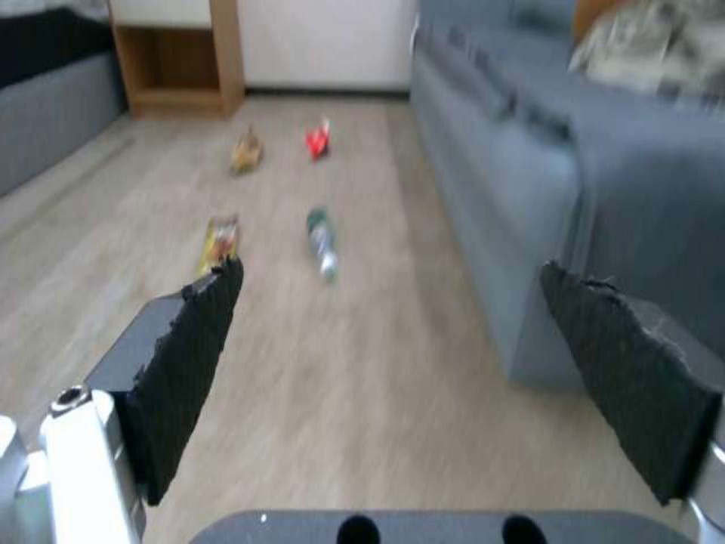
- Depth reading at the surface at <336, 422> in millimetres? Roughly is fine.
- About 542 mm from the camera.
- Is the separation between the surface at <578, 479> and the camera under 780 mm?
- yes
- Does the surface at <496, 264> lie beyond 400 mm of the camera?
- yes
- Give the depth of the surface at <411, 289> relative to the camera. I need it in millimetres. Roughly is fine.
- About 777 mm from the camera.
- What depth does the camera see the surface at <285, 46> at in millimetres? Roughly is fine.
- Close to 1746 mm.
